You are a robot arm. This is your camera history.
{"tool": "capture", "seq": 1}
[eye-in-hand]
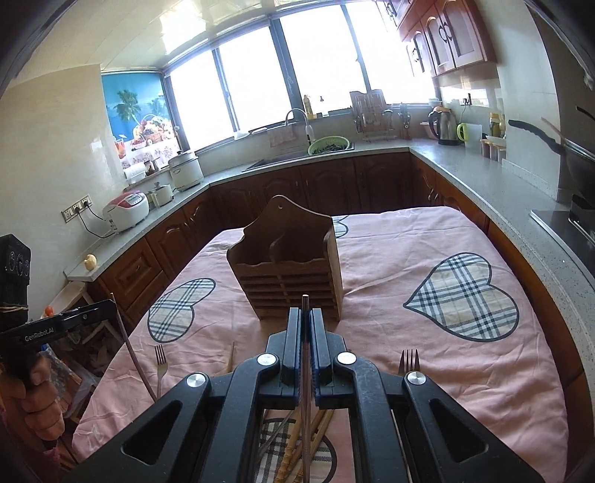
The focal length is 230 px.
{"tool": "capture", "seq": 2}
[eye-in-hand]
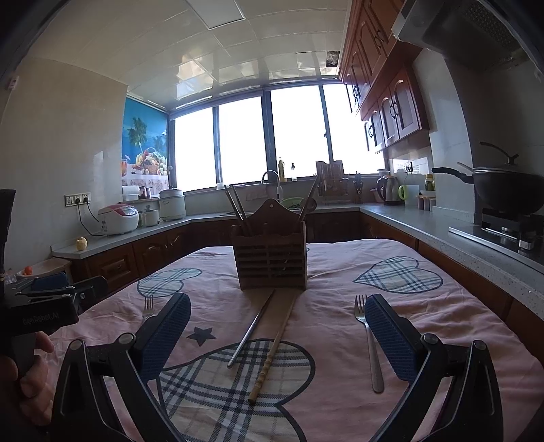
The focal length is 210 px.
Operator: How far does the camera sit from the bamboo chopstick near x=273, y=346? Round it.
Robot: 10 inches
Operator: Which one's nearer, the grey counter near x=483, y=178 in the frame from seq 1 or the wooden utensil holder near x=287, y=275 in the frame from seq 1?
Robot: the wooden utensil holder
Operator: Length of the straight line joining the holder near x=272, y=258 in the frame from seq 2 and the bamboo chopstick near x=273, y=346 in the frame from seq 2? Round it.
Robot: 8 inches
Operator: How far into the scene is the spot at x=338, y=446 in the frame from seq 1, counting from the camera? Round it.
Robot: 7 inches
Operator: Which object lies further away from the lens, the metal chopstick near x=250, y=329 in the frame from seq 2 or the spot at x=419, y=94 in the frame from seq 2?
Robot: the spot at x=419, y=94 in the frame from seq 2
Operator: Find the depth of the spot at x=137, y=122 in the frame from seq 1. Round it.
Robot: 58 inches
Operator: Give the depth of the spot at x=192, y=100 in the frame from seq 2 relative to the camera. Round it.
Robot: 88 inches
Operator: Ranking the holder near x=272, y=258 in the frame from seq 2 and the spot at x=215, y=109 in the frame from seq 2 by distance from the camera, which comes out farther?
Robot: the spot at x=215, y=109 in the frame from seq 2
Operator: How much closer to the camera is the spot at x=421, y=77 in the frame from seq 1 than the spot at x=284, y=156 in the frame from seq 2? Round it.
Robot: 43 inches
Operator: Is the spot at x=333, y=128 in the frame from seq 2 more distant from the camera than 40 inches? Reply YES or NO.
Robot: YES
